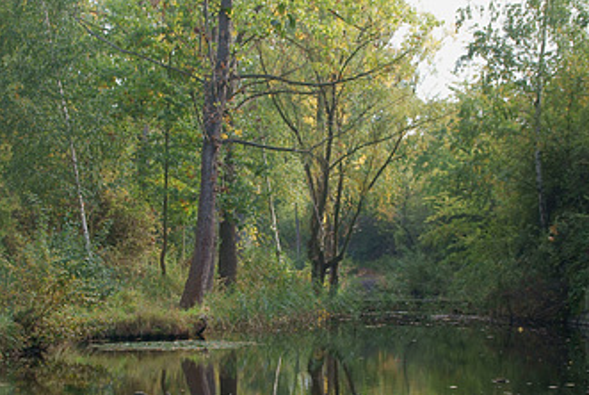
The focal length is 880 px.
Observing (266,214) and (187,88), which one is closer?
(187,88)

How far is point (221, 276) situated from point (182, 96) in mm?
4763

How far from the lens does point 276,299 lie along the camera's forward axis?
69.1ft

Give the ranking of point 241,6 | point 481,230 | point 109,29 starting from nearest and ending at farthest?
1. point 241,6
2. point 109,29
3. point 481,230

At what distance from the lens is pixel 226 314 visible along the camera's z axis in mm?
18777

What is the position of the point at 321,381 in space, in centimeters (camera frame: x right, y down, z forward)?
(33, 230, 1087)

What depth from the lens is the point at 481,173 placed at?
28.4 meters

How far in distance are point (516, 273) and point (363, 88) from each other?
22.0 ft

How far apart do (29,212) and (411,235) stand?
2941cm

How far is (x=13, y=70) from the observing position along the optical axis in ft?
64.3

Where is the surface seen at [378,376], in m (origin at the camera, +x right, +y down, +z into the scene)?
(1.10, 2.35, 11.48)

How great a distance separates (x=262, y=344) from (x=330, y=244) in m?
10.9

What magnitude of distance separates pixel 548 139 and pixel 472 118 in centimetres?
281

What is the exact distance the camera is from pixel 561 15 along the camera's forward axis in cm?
2697

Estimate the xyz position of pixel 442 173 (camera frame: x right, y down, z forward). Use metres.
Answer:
(5.47, -0.87, 33.38)

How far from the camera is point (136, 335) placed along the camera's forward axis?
55.7 ft

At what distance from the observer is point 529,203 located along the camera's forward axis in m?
25.8

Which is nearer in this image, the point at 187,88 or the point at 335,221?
the point at 187,88

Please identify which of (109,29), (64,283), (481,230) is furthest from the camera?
(481,230)

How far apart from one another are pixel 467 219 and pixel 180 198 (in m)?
11.0

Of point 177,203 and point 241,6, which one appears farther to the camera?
point 177,203

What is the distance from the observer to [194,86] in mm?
21020

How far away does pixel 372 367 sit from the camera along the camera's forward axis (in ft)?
41.4
